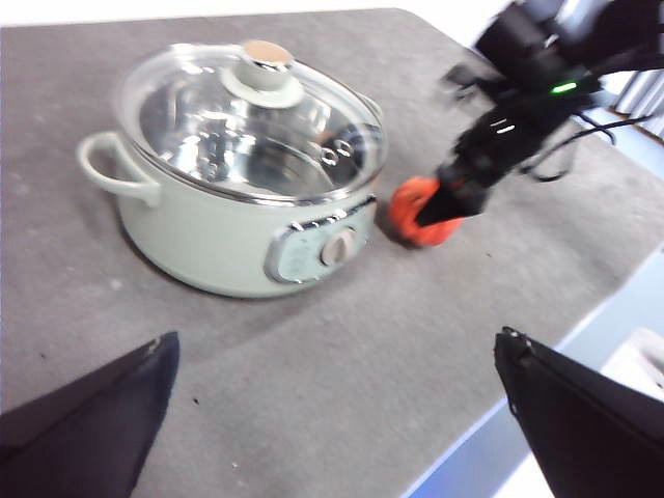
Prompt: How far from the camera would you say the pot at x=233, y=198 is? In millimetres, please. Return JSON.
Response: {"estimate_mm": 345}

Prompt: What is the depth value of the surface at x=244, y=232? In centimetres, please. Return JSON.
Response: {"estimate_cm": 36.7}

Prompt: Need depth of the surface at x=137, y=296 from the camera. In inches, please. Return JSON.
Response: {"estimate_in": 17.0}

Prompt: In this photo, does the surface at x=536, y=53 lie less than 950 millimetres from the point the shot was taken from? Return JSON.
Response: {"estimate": true}

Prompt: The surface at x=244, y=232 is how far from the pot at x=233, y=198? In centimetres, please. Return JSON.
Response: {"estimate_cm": 3.3}

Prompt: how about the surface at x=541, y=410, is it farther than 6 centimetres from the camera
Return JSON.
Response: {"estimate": true}

